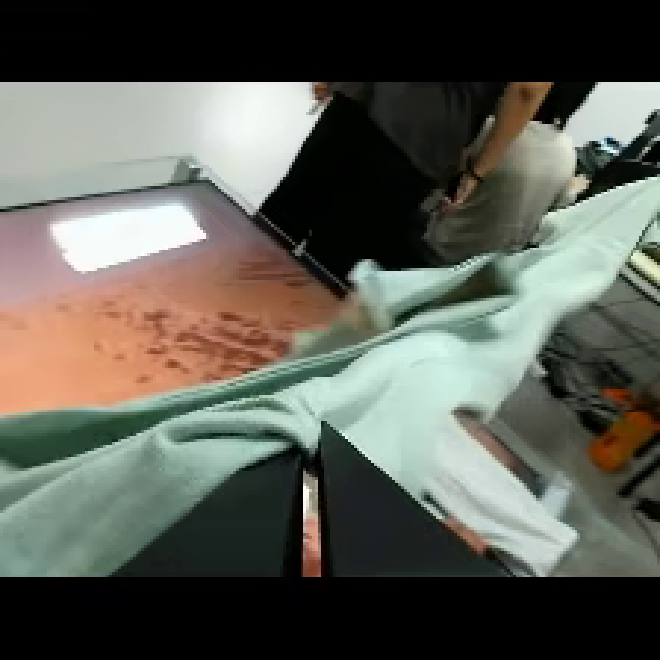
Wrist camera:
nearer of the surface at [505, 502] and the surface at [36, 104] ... The surface at [505, 502]
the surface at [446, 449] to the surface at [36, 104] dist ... 99.0 cm
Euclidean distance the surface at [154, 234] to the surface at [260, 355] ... 30.6 cm
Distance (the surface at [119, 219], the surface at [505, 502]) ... 79.7 cm
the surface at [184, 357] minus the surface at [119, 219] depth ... -18.0 cm
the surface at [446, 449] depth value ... 114.5 cm
